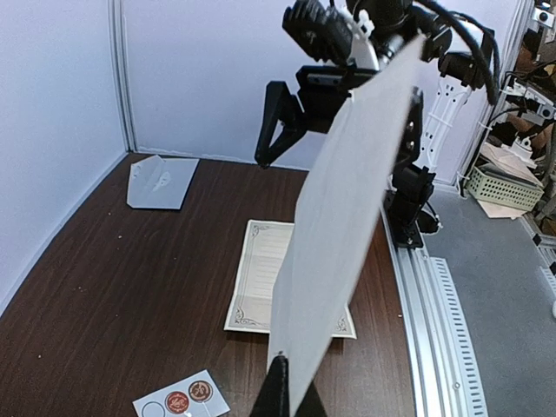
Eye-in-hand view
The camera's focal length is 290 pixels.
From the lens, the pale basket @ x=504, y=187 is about 69.8 centimetres away.
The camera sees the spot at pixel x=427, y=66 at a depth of 58.7 centimetres.
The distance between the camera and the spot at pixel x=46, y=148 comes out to 46.2 centimetres.
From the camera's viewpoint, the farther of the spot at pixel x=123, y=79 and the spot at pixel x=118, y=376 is the spot at pixel x=123, y=79.
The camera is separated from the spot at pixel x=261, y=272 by 49.4 centimetres.
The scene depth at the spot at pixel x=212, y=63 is 65.4 centimetres.
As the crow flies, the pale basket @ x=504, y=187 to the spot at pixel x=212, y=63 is 88.4 centimetres.
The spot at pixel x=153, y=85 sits 69.7 centimetres from the camera.
